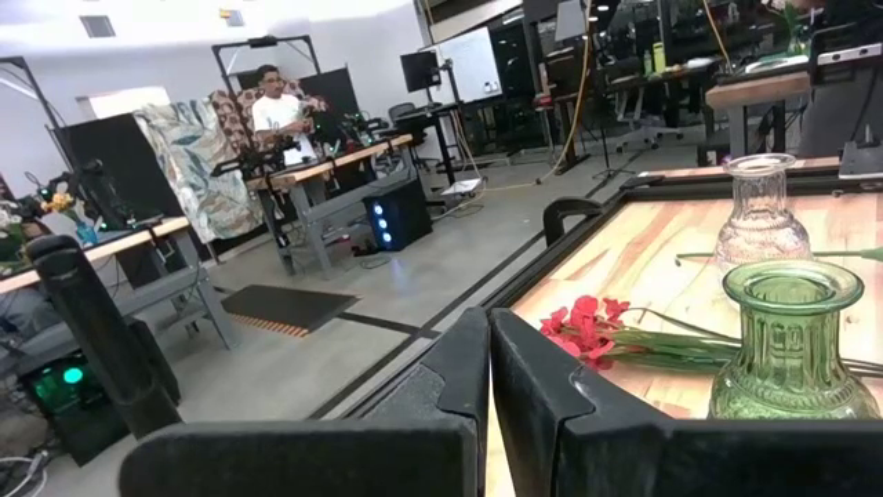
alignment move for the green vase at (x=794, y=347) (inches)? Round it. 6 in to the right and 2 in down, then it's aligned.
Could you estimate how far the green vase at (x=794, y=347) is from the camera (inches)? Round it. Looks like 8 in.
